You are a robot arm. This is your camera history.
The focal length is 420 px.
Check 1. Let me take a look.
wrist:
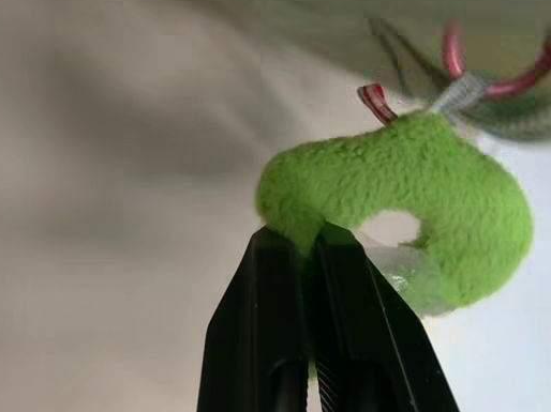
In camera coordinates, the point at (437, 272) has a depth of 9.9 cm.
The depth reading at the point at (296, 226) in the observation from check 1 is 8.3 cm.
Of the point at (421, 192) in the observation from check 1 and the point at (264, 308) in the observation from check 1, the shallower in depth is the point at (264, 308) in the observation from check 1.
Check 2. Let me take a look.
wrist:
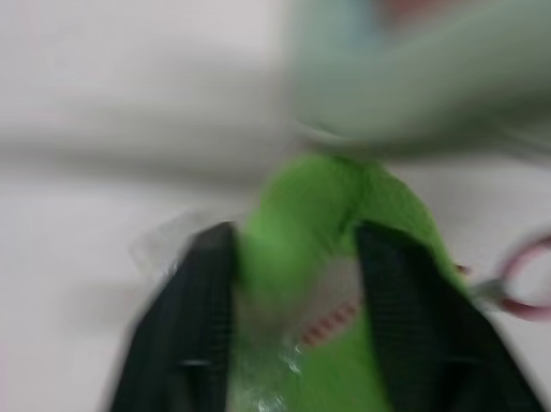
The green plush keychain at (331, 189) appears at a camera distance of 10.4 cm.
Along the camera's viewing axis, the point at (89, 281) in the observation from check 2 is 11.4 cm out.
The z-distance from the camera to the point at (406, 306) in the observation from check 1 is 7.1 cm.
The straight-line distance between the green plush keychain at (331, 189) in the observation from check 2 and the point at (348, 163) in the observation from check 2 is 1.1 cm.
